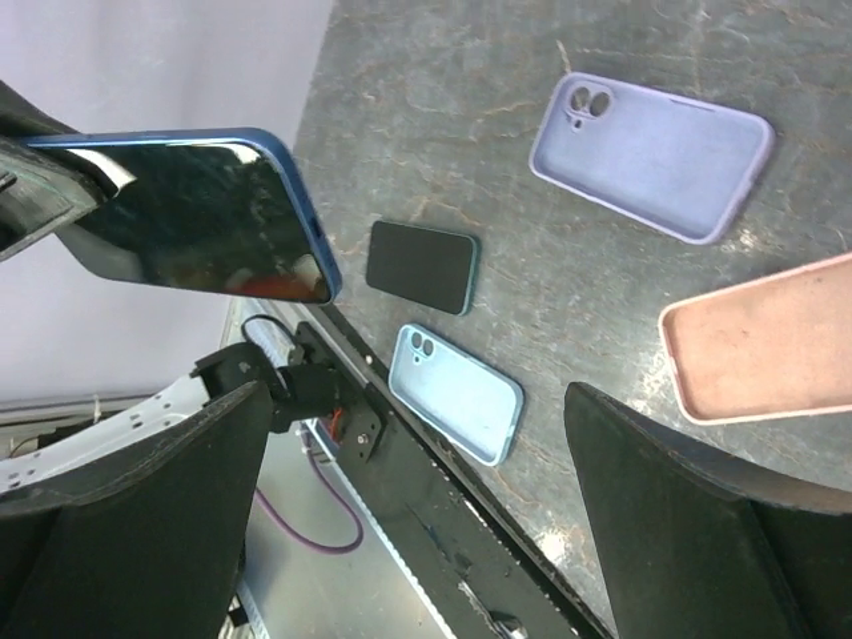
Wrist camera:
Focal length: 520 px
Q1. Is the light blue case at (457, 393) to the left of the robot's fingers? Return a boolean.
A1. False

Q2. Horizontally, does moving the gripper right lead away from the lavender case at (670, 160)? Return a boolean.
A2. False

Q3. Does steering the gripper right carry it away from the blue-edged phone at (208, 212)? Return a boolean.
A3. True

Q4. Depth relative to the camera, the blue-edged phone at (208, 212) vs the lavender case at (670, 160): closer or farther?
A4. closer

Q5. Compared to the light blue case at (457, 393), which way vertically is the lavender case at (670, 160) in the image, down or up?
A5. up

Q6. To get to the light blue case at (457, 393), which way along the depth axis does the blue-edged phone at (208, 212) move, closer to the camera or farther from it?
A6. farther

